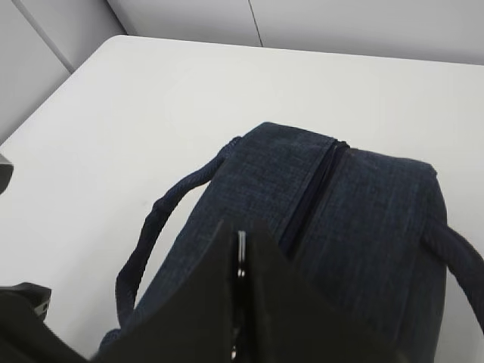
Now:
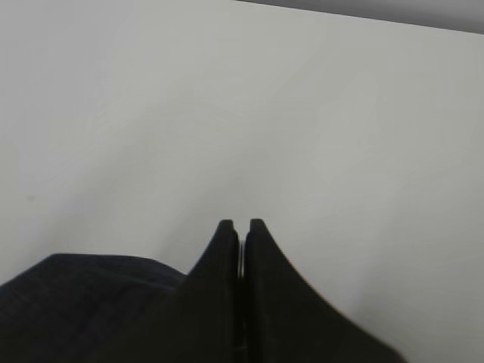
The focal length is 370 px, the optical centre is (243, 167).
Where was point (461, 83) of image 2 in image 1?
[473, 109]
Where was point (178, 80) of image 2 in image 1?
[242, 116]
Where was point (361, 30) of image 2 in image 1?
[389, 72]
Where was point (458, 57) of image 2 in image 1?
[470, 89]
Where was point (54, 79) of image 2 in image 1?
[142, 120]
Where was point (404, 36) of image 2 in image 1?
[425, 75]
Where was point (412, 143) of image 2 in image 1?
[437, 155]
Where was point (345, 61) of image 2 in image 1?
[378, 96]
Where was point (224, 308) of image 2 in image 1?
on the gripper
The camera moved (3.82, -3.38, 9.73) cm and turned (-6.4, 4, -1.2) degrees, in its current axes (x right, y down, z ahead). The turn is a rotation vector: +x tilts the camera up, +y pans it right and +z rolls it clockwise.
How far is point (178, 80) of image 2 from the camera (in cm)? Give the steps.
Match in image 1: (242, 116)
Lens distortion: small
Without the rotation = (242, 116) rotated by (6.4, -4, 1.2) degrees = (217, 73)
Parallax in x = 217 − 178 = 39 px
Pixels from centre = 217 − 243 = -26 px
Depth = (focal length × move right − pixels from centre × move ahead) / parallax = (370 × 3.82 − (-26) × 9.73) / 39 = (1413.4 − (-252.98)) / 39 = 1666.38 / 39 = 42.7 cm
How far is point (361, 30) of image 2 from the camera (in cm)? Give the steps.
Match in image 1: (389, 72)
Lens distortion: small
Without the rotation = (389, 72) rotated by (6.4, -4, 1.2) degrees = (367, 32)
Parallax in x = 367 − 361 = 6 px, too small to triangulate
Depth ≈ 39.3 cm
